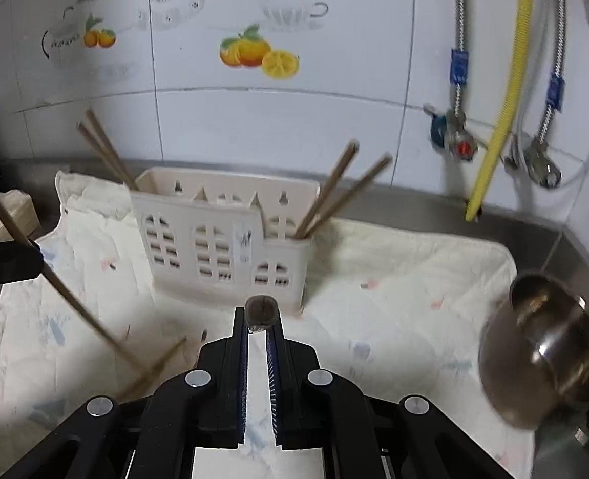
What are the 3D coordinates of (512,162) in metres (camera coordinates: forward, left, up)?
(0.344, -0.301, 0.102)

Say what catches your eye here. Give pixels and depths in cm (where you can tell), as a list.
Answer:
- white slotted utensil caddy (223, 239): 30.1 cm
- steel cup (545, 352)
- chopstick seen end-on (259, 311): 12.4 cm
- pale printed cloth (407, 300): 39.1 cm

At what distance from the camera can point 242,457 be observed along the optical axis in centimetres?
22.2

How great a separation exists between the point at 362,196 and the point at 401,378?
22.4 centimetres

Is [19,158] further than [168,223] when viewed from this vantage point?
Yes

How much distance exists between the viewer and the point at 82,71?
0.357 meters

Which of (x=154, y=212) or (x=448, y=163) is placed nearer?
(x=154, y=212)

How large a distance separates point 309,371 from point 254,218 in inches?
8.10

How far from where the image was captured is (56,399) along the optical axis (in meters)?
0.224

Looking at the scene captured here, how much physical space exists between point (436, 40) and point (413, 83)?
6.4 cm

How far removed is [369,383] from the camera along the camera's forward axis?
0.962 ft

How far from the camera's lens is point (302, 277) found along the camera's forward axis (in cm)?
33.3

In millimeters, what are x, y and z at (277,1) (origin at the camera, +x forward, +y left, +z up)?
(291, 10, 277)

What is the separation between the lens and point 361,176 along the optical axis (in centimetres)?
40.8

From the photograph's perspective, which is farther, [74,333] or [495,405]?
[74,333]

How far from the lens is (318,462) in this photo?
222mm

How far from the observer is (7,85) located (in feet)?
1.203

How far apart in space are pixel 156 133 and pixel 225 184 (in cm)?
17.3
